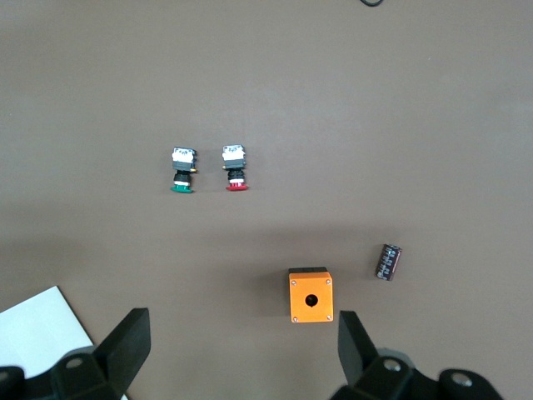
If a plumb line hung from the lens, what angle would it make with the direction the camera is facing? 6 degrees
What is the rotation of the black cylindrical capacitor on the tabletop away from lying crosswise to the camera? 70 degrees
